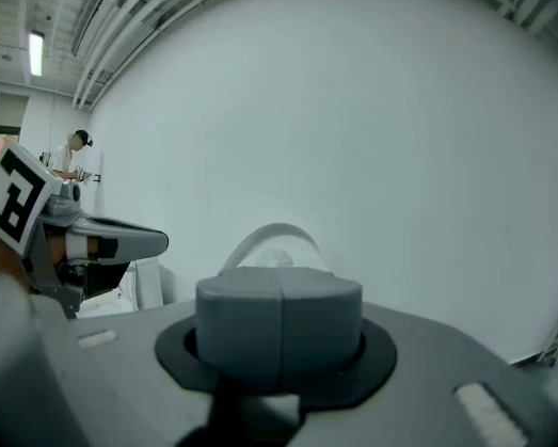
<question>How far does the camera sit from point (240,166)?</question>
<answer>55.7 centimetres</answer>
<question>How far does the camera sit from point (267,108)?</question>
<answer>49.5 centimetres</answer>
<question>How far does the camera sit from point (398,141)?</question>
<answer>37.4 centimetres</answer>
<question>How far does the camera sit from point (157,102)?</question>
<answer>71.8 centimetres</answer>
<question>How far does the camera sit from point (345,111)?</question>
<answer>41.3 centimetres</answer>
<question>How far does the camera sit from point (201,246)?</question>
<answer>68.1 centimetres</answer>
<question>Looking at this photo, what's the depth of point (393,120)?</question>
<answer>36.8 centimetres</answer>
